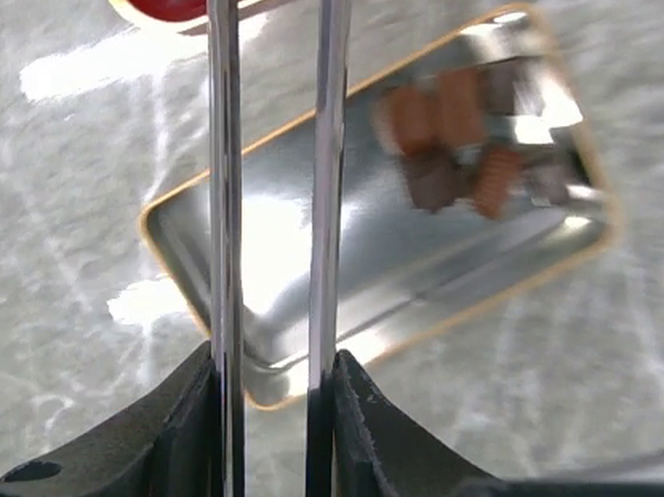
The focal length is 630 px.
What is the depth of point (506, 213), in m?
0.322
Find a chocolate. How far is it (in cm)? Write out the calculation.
Location: (458, 87)
Opposite edges: (457, 69), (462, 146)
Apparent size = sqrt((462 - 457)^2 + (146 - 69)^2) = 77 px
Actual size: about 3.5 cm
Distance from the camera = focal length * actual size / apparent size = 630 * 3.5 / 77 = 28.6 cm
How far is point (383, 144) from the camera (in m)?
0.313
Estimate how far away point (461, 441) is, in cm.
36.8
